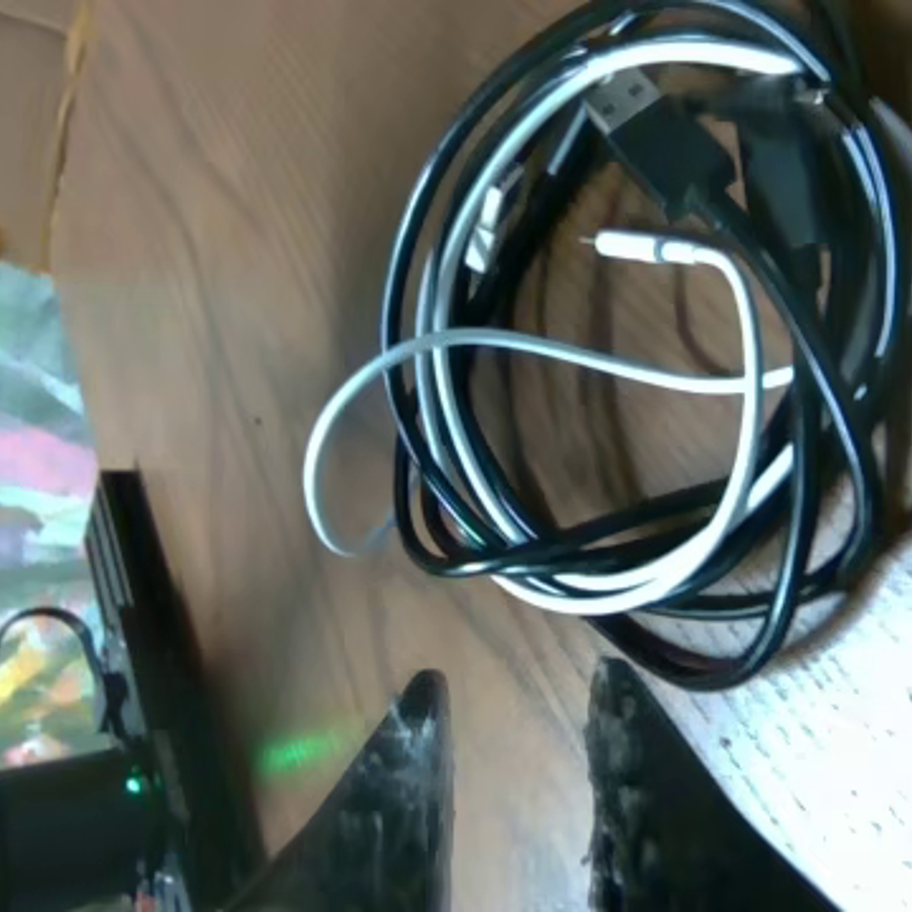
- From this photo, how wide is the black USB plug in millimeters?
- 13 mm.
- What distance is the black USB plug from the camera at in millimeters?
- 140 mm.
